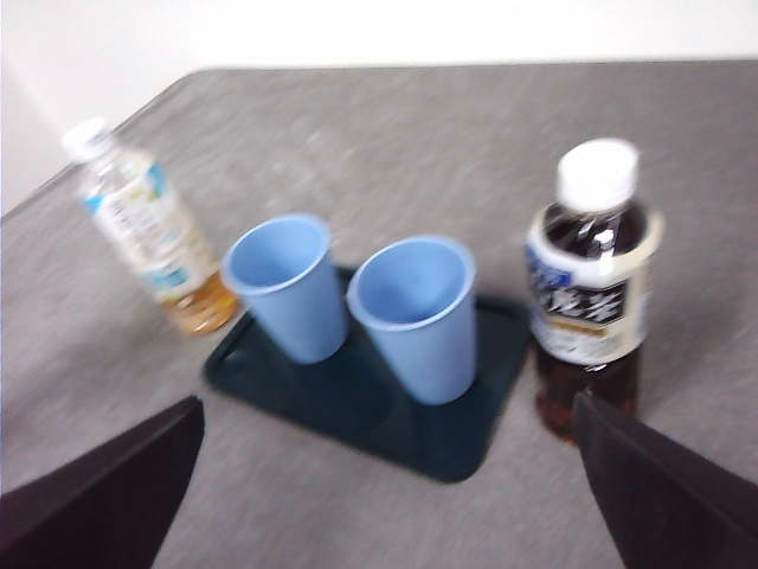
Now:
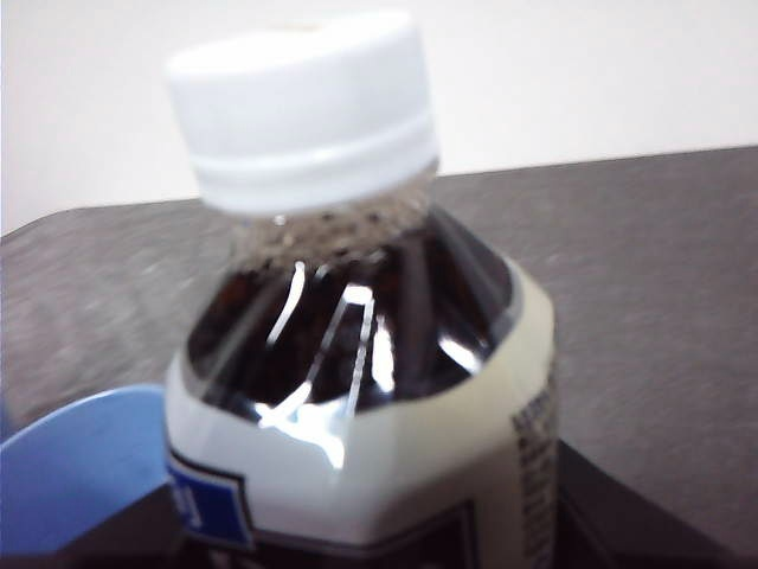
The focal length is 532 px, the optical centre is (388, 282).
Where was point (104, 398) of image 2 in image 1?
[407, 246]
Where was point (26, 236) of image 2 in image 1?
[184, 94]
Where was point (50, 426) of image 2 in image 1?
[381, 259]
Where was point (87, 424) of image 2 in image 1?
[396, 259]
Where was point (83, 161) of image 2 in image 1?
[229, 27]
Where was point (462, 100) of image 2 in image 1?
out of view
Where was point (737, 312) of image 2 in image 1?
out of view
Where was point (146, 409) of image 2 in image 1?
[427, 253]
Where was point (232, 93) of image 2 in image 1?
[608, 181]
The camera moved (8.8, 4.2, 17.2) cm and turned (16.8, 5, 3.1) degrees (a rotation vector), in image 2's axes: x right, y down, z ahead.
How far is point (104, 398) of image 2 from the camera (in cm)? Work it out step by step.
Same point in image 1: (407, 246)
Lens distortion: small
With the camera's turn undone = (407, 246) rotated by (-16.8, -5, -3.1) degrees = (362, 404)
Parallax in x = 362 - 104 = 258 px
Pixels from centre = 362 - 388 = -26 px
Depth = (focal length · move right - pixels from centre · move ahead) / parallax = (532 · 8.8 - (-26) · 17.2) / 258 = (4681.6 - (-447.2)) / 258 = 5128.8 / 258 = 19.9 cm
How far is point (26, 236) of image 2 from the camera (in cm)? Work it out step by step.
Same point in image 1: (184, 94)
Lens distortion: small
With the camera's turn undone = (184, 94) rotated by (-16.8, -5, -3.1) degrees = (136, 266)
Parallax in x = 136 - 26 = 110 px
Pixels from centre = 136 - 388 = -252 px
Depth = (focal length · move right - pixels from centre · move ahead) / parallax = (532 · 8.8 - (-252) · 17.2) / 110 = (4681.6 - (-4334.4)) / 110 = 9016 / 110 = 82.0 cm
